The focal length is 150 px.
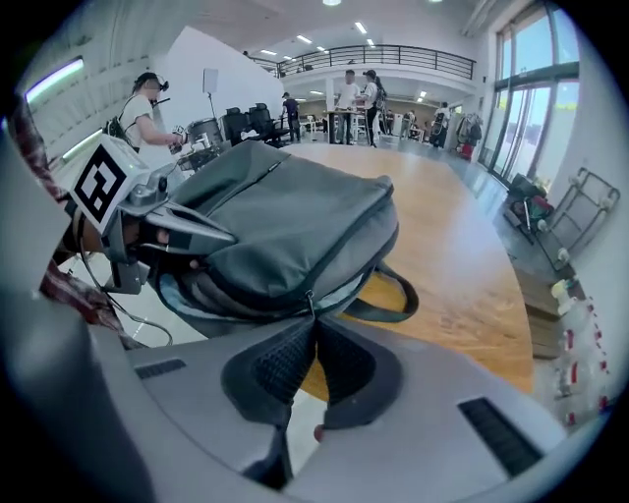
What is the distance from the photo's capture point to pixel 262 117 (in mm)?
2506
